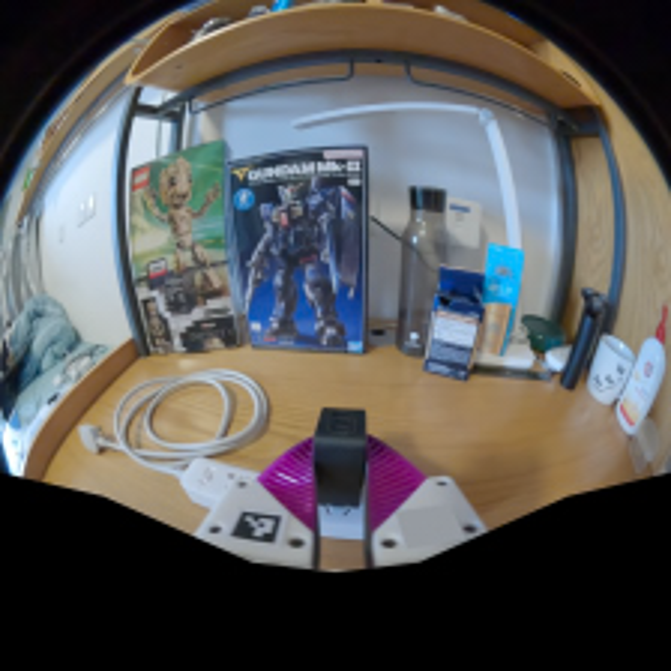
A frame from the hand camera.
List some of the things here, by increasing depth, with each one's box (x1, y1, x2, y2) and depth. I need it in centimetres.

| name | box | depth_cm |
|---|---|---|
| white extension cord | [78, 368, 270, 479] | 21.3 |
| dark blue small box | [422, 267, 485, 380] | 30.2 |
| Gundam model kit box | [228, 147, 368, 353] | 31.5 |
| gray water bottle | [395, 186, 446, 356] | 32.6 |
| white desk lamp | [294, 102, 533, 368] | 34.7 |
| Gundam model kit box | [129, 141, 240, 353] | 35.2 |
| dark green object | [521, 315, 566, 353] | 37.5 |

